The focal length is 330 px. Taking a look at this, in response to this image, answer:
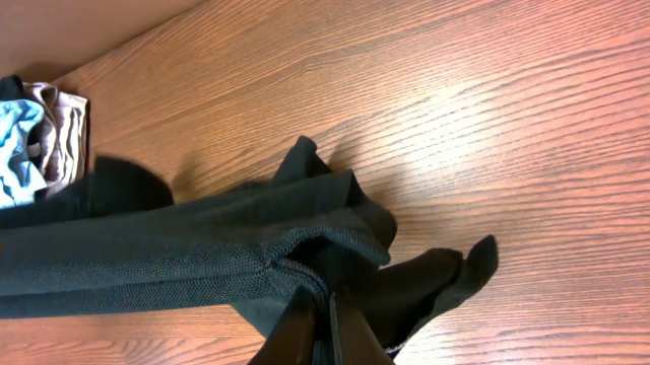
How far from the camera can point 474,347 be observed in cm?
38.5

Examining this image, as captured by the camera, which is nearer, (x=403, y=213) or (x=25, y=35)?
(x=403, y=213)

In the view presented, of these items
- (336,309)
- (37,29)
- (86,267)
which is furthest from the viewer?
(37,29)

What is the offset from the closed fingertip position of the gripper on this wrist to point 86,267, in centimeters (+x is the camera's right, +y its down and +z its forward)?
(-10.6, 0.4, 5.2)

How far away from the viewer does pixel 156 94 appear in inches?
22.56

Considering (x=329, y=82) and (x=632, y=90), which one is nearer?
(x=632, y=90)

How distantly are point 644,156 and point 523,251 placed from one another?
0.15 metres

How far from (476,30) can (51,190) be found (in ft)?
2.42

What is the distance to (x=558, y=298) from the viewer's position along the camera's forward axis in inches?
13.90

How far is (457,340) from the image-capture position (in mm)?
392

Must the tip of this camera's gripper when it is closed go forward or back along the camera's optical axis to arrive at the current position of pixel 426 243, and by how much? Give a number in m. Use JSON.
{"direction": "forward", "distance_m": 0.310}

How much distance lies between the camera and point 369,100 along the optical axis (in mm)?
431

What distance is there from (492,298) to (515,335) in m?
0.04

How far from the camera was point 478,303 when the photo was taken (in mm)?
383

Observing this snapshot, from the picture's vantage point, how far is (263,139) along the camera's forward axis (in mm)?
492

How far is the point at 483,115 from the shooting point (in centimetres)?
37.9

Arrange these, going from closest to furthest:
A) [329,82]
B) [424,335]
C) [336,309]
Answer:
[336,309] → [424,335] → [329,82]

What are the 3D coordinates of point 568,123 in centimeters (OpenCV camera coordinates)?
(26.3, -6.2, 34.8)

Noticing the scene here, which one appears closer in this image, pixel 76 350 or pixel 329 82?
pixel 329 82

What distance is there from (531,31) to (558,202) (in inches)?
7.46

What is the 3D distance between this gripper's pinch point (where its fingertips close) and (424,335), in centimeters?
37.2

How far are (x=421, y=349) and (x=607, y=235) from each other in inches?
9.46

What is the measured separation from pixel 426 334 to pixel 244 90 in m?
0.42

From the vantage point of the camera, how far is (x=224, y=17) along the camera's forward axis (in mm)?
516

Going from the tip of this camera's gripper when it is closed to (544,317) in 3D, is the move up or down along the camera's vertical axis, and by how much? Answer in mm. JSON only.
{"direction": "down", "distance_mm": 116}

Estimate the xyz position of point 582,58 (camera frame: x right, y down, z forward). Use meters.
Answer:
(0.274, -0.129, 0.343)

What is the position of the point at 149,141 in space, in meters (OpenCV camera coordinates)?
(-0.305, -0.070, 0.580)
